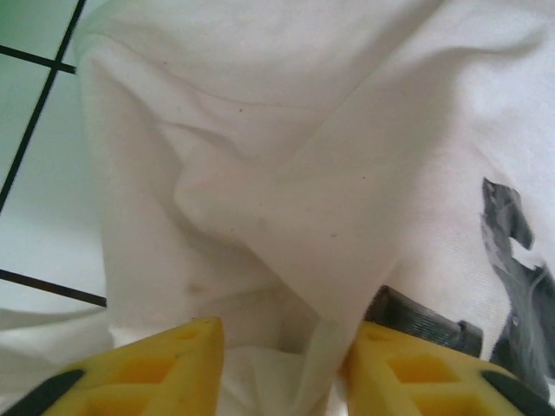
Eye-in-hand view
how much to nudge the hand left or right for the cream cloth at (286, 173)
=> 0.3 cm right, more or less.
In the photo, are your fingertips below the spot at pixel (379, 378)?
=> No.
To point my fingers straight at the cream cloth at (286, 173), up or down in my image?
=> I'd say up.
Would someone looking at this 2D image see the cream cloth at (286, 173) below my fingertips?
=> No.
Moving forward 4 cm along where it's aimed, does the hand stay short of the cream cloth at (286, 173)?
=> Yes
